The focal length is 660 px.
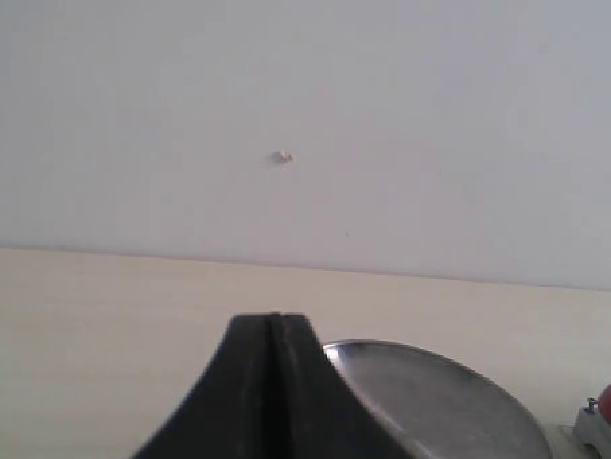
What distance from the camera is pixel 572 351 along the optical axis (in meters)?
0.675

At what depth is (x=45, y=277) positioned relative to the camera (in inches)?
24.37

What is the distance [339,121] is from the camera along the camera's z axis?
0.677m

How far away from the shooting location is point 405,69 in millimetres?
667

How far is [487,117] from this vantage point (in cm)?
70.7

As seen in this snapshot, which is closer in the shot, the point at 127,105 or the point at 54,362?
the point at 54,362

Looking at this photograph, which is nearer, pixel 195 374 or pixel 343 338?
pixel 195 374

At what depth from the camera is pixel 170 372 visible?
520 millimetres

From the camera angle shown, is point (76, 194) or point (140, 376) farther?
point (76, 194)

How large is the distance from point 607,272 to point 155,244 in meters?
0.536

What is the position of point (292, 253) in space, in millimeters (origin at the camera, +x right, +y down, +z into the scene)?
(-14, 27, 733)

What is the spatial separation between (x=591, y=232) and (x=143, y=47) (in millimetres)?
546

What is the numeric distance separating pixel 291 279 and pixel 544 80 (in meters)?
0.336

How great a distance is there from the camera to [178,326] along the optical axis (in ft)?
1.913

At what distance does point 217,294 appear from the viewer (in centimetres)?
64.9

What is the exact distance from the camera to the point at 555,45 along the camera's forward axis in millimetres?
686

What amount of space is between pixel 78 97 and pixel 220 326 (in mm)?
254

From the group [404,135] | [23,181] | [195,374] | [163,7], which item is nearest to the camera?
[195,374]

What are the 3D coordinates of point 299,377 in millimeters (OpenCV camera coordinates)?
(-1, 20, 94)

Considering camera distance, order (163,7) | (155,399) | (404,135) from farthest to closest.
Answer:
(404,135) → (163,7) → (155,399)

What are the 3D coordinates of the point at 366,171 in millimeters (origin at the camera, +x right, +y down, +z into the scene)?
(65, -62, 708)

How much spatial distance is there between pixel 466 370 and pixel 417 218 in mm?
215

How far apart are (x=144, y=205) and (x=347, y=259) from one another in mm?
233
